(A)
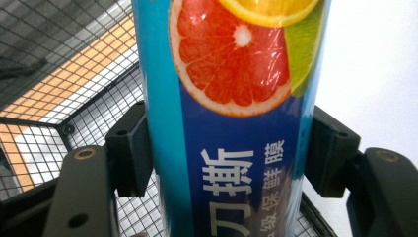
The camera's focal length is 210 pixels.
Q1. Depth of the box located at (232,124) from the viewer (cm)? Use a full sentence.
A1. The distance between the lens and the box located at (232,124) is 6.2cm.

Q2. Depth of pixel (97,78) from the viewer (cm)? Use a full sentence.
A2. Seen from the camera, pixel (97,78) lies at a depth of 31.3cm.

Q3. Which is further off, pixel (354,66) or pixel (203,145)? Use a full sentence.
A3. Given pixel (354,66) and pixel (203,145), the farther one from the lens is pixel (354,66).

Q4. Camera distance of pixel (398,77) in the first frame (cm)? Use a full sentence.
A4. Pixel (398,77) in the first frame lies at roughly 24.6cm from the camera.

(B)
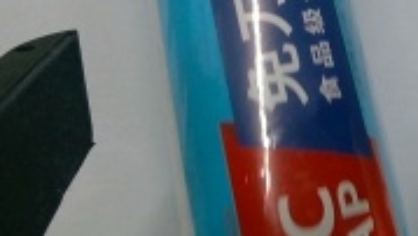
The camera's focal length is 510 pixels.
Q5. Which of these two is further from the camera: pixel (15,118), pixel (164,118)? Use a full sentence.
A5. Between pixel (15,118) and pixel (164,118), the one lying at greater depth is pixel (164,118).

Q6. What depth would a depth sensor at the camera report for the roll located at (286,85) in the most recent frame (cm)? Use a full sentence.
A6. From where the picture was taken, the roll located at (286,85) in the most recent frame is about 11.8cm away.

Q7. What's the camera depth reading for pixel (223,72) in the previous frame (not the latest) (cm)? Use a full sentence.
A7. The estimated depth of pixel (223,72) in the previous frame (not the latest) from the camera is 5.7cm.

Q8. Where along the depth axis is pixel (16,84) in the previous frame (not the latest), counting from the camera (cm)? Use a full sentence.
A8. Looking through the camera, pixel (16,84) in the previous frame (not the latest) is about 117.5cm away.

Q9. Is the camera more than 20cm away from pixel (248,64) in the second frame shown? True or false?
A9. false

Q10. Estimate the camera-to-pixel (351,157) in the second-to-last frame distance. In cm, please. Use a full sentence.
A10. The depth of pixel (351,157) in the second-to-last frame is 7.6cm.

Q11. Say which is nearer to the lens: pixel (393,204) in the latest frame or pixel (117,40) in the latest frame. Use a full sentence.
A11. Measured from the camera, the closer of pixel (393,204) in the latest frame and pixel (117,40) in the latest frame is pixel (393,204) in the latest frame.

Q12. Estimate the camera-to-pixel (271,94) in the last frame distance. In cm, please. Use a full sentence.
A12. Pixel (271,94) in the last frame appears at a camera distance of 11.8cm.

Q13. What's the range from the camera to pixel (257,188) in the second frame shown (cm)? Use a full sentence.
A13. The estimated depth of pixel (257,188) in the second frame shown from the camera is 11.6cm.

